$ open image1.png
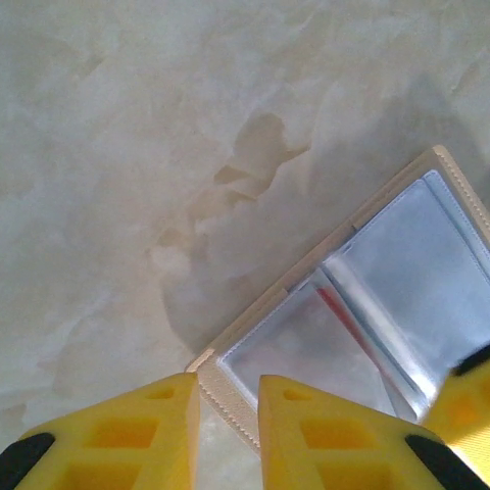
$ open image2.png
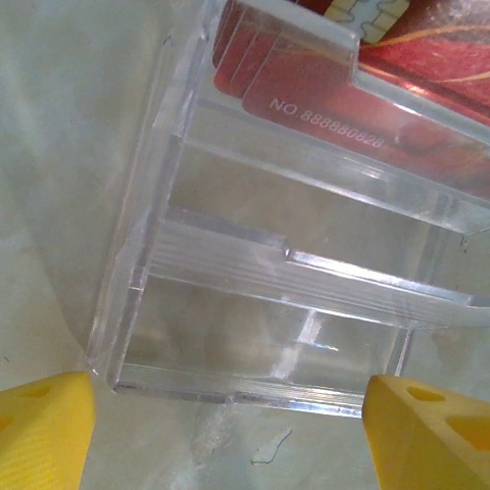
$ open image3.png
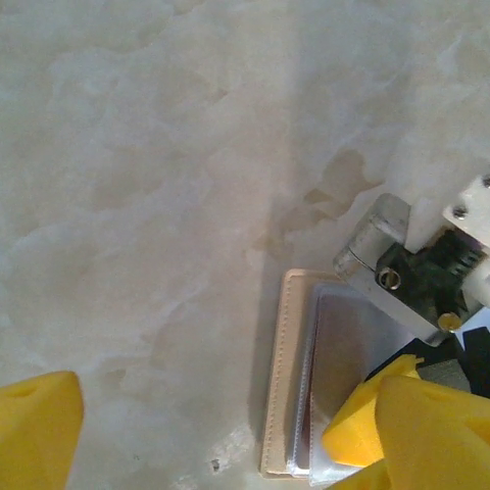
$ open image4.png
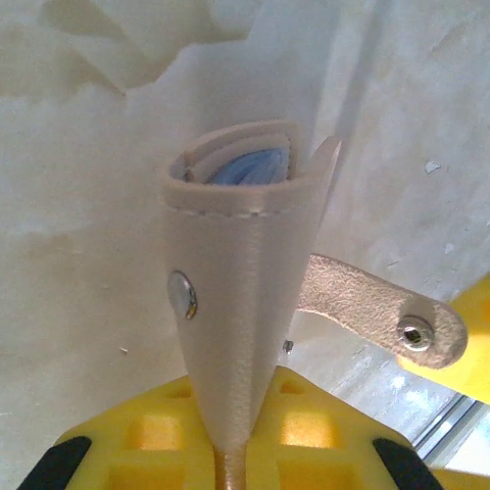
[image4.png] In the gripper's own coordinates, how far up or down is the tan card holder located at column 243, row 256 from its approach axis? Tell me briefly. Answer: 48 mm up relative to the gripper axis.
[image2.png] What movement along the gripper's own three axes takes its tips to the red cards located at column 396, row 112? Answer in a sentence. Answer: The red cards located at column 396, row 112 are 32 mm right, 62 mm up and 12 mm forward.
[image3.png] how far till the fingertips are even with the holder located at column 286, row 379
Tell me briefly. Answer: The holder located at column 286, row 379: 84 mm.
